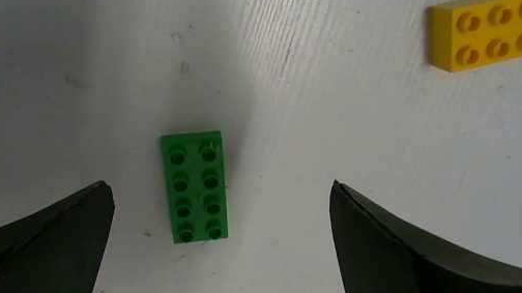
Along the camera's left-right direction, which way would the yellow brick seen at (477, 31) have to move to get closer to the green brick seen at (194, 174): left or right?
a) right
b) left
b)
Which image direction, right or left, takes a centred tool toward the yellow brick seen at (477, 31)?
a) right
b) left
a)
